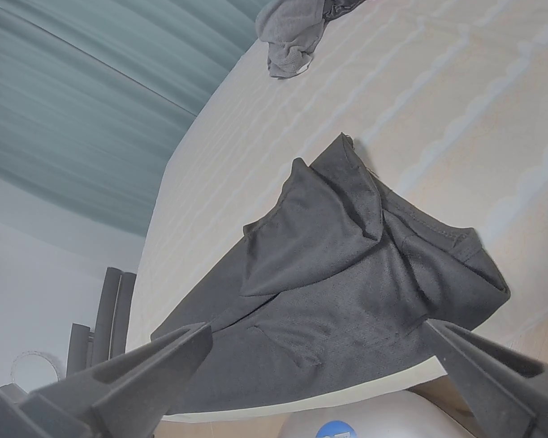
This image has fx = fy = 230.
Any idea how far the surface at (364, 172) is from the surface at (237, 419)? [cm] Roughly is fine. Reply in plain English.
=> The 3D distance between the surface at (364, 172) and the surface at (237, 419) comes to 38 cm.
Given the surface at (364, 172) and the surface at (169, 320), return the one closer to the camera. Reply in plain English.
=> Of the surface at (364, 172) and the surface at (169, 320), the one in front from the camera's view is the surface at (364, 172).
What's the range from the camera to the surface at (247, 6)? [cm] Roughly is fine. Reply in plain English.
=> The camera sees the surface at (247, 6) at a depth of 114 cm.
Which one's further back, the surface at (417, 228) or the surface at (331, 88)? Reply in plain English.
=> When the surface at (417, 228) and the surface at (331, 88) are compared by camera distance, the farther is the surface at (331, 88).
